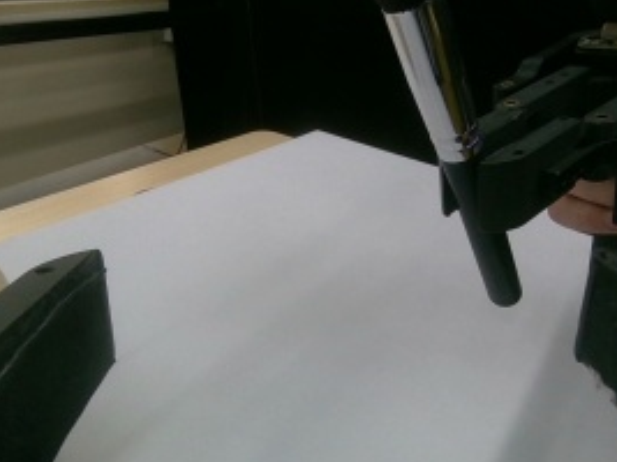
1. If you stood beside the camera facing the same way as the lens, which side is the makeup brush at (x=440, y=86) on, left or right?
right
2. If the silver ferrule at (x=421, y=31) were shoved to the left across the picture, would it head toward the middle or the edge?
the middle
